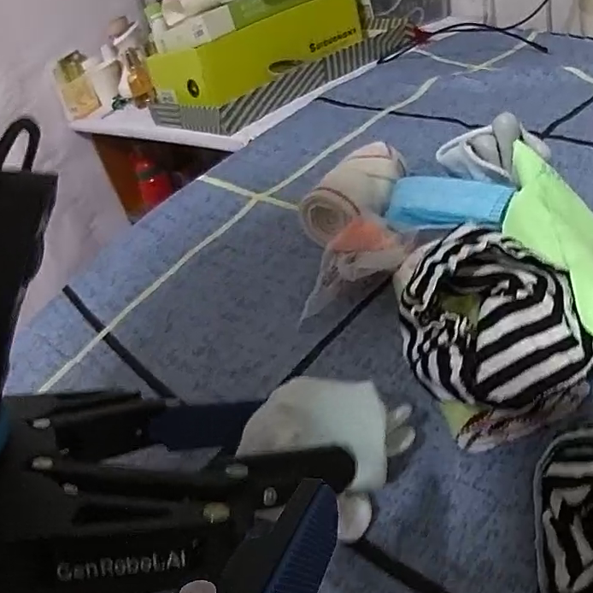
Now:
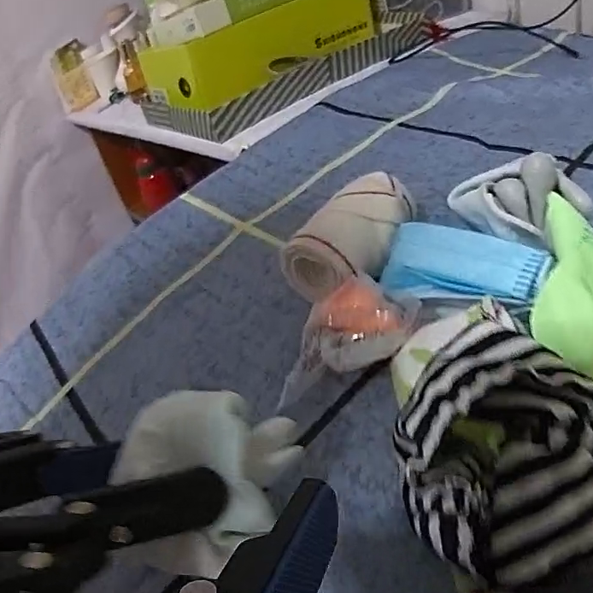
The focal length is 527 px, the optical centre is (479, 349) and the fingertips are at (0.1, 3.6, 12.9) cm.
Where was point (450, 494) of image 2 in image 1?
[444, 327]
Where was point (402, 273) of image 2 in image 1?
[400, 214]
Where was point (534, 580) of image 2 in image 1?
[512, 400]
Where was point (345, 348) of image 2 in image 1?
[357, 261]
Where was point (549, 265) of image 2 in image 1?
[516, 192]
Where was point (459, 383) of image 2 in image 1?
[448, 253]
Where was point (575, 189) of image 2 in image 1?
[536, 141]
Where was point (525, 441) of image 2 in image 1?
[498, 296]
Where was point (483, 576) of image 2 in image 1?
[471, 394]
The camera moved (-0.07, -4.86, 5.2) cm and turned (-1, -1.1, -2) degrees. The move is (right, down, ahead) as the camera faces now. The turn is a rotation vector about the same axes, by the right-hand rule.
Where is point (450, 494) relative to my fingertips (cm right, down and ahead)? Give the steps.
In image 1: (444, 327)
Lens distortion: small
Corrected for the turn = (444, 327) rotated by (1, 1.1, 2) degrees = (455, 317)
Shift in y = 317 - 494 = -177 px
Pixels from centre = 317 - 349 = -32 px
Depth = (focal length * move down - pixels from centre * move ahead) / shift = (527 * (-4.86) - (-32) * 5.2) / (-177) = (-2561.22 - (-166.4)) / (-177) = -2394.82 / (-177) = 13.5 cm
Right of the camera = (x - centre x) * depth / focal length = (450 - 479) * 13.5 / 527 = -0.7 cm
Down from the camera = (y - centre y) * depth / focal length = (494 - 349) * 13.5 / 527 = 3.7 cm
From the fingertips = (right, down, depth) - fingertips = (-0.7, 3.7, 13.5) - (0.1, 3.6, 12.9) = (-0.8, 0.1, 0.6) cm
Between the fingers? maybe
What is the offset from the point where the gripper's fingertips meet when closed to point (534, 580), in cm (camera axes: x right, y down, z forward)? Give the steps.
In image 1: (512, 400)
Lens distortion: too large to triangulate
Depth by eye ~ 13.6 cm
Right of the camera ~ 1.5 cm
Down from the camera ~ 6.4 cm
From the fingertips = (right, down, depth) - fingertips = (1.5, 6.4, 13.6) - (0.1, 3.6, 12.9) = (1.4, 2.8, 0.7) cm
Between the fingers? no
